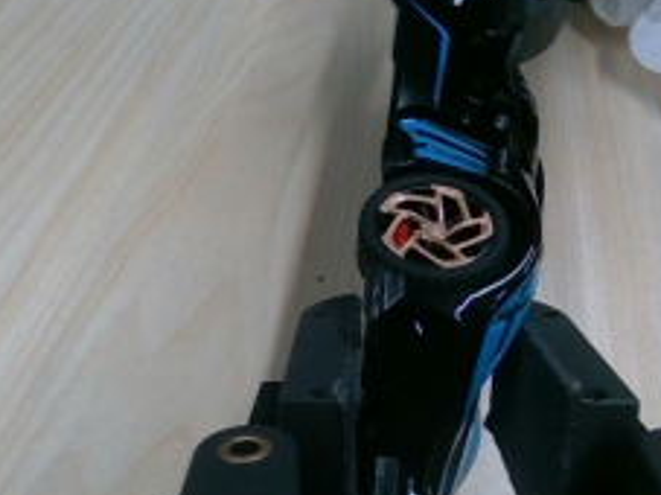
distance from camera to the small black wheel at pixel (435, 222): 0.086 m.
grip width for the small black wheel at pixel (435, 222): 0.020 m.
